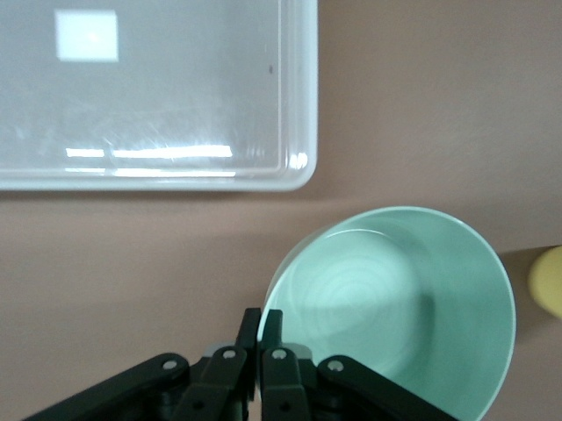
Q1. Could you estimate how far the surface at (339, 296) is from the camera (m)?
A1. ~0.199m

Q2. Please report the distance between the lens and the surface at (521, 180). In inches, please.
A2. ~10.8in

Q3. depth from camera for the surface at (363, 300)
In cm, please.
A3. ~20.0cm

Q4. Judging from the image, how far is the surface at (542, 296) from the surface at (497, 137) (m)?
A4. ~0.130m

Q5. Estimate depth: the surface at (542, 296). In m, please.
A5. ~0.263m

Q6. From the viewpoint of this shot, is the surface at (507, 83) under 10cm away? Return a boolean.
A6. false

